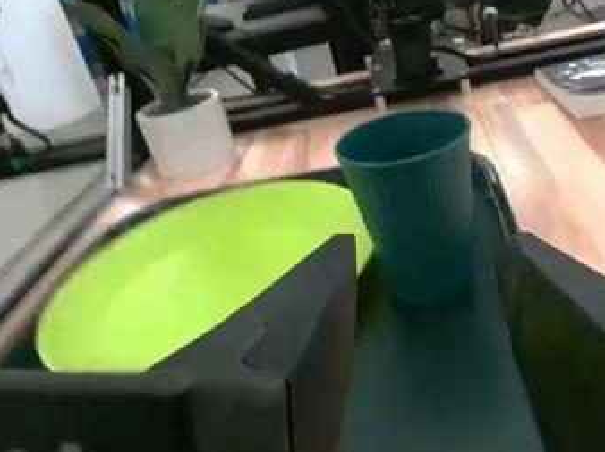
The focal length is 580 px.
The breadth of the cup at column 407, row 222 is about 6 centimeters.
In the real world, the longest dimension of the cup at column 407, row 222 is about 12 centimeters.
